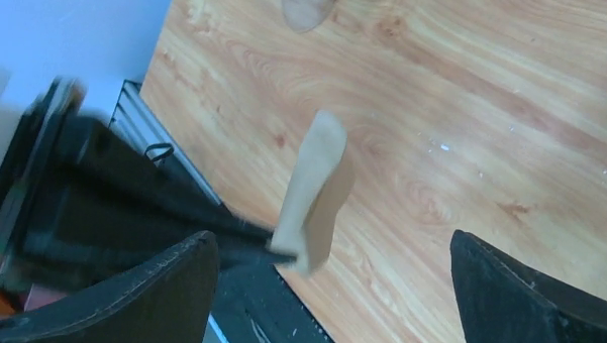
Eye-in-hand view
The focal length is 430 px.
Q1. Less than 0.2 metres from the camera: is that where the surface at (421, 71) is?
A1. no

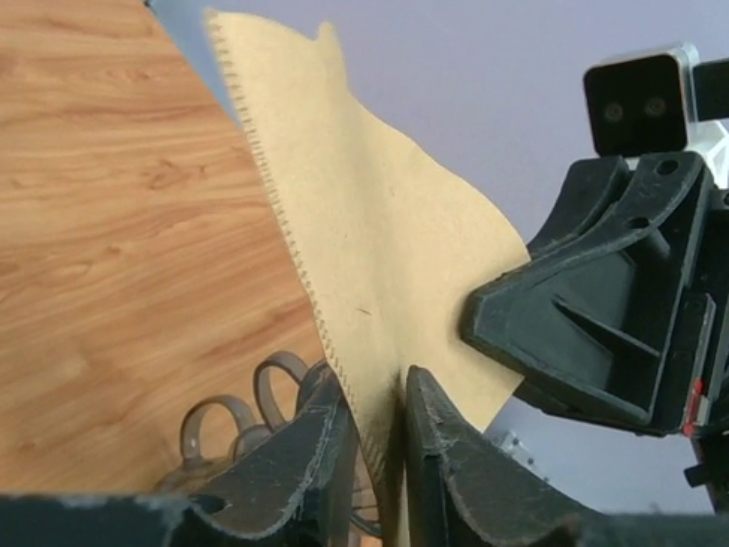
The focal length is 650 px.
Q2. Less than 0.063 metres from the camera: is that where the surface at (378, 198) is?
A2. no

